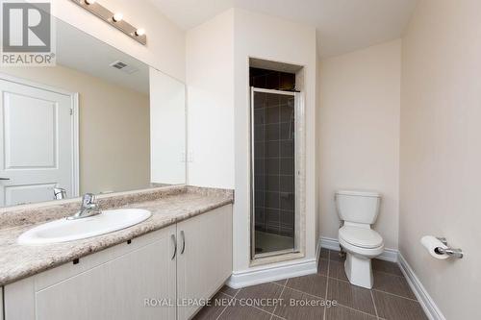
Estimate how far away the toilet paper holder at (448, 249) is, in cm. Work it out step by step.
Opposite edges: (434, 248), (463, 254)
True span ≈ 16.3 cm
Span in pixels = √((463 − 434)² + (254 − 248)²) = 30 px
Focal length ≈ 200 px
Distance = focal length × true span ÷ span in pixels = 200 × 16.3 ÷ 30 = 108.7 cm
